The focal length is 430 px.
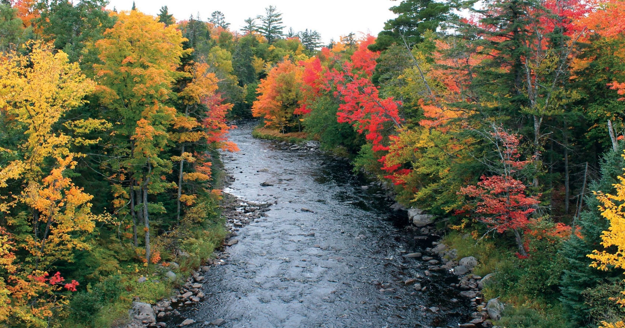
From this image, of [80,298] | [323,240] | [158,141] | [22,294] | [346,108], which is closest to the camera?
[22,294]

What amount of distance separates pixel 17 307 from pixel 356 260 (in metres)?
13.7

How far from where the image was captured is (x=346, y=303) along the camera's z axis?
56.8 ft

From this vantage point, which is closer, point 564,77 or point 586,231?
point 586,231

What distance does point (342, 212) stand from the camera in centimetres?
2874

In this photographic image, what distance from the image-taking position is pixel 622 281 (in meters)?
10.4

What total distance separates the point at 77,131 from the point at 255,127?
5443cm

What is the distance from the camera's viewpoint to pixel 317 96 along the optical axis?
54079 mm

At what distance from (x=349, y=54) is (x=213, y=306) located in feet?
149

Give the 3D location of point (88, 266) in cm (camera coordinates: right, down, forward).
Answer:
(-858, 392, 1707)

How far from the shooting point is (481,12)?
20280 millimetres

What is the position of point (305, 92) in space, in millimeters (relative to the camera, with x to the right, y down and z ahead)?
(-896, -9652, 57545)

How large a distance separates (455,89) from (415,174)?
20.3 ft

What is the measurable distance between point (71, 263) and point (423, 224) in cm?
1848

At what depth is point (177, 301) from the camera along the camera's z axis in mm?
18207

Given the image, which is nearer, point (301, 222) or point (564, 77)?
point (564, 77)

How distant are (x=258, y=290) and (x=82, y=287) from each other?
21.9ft

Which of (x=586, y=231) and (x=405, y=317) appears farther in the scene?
(x=405, y=317)

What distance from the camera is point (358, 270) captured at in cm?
2018

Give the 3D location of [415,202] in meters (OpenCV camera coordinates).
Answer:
(6.99, 2.60, 28.50)

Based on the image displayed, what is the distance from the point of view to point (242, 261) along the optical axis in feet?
71.4

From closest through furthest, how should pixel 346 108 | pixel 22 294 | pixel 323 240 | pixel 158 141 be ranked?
pixel 22 294 → pixel 158 141 → pixel 323 240 → pixel 346 108

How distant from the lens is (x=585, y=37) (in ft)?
68.5
